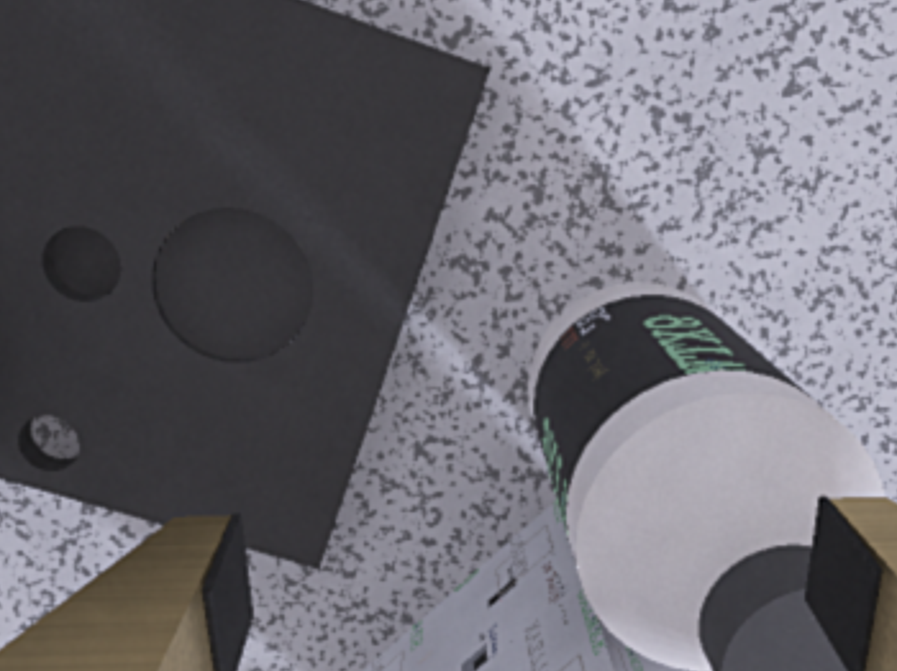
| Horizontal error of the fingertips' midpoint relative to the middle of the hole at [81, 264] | 11.1 centimeters |
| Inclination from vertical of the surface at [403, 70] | 90 deg |
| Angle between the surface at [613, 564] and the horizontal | 54 deg |
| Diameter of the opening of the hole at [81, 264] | 2.1 centimeters |
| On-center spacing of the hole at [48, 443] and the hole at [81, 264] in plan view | 5.6 centimeters |
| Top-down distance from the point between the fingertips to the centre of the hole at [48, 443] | 13.2 centimeters |
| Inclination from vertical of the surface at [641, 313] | 0 deg |
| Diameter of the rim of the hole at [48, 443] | 1.8 centimeters |
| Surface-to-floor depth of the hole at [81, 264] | 0.7 centimeters |
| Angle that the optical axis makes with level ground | 73 deg |
